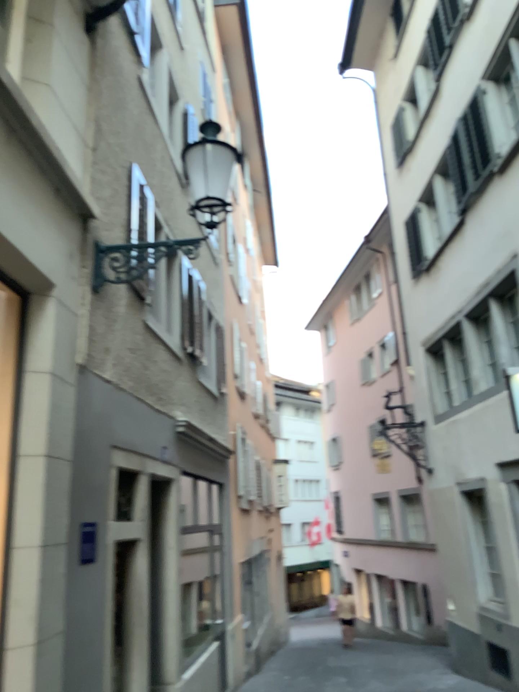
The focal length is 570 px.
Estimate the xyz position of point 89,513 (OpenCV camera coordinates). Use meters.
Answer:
(-1.24, 1.22, 4.14)

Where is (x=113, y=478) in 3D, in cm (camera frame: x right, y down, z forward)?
(-119, 109, 465)

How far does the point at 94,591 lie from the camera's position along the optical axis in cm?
412

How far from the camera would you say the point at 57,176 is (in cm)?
395

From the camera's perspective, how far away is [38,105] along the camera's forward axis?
3.94m

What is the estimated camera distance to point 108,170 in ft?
16.0

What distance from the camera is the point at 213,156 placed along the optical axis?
180 inches

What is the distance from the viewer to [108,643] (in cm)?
430

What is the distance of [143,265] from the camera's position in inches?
188

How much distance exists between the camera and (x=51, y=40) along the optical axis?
4344mm

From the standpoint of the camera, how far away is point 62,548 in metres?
3.67

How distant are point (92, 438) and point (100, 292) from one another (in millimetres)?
1154

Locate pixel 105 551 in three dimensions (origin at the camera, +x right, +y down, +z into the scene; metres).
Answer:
(-1.18, 1.58, 4.38)

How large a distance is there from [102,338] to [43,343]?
2.83 feet
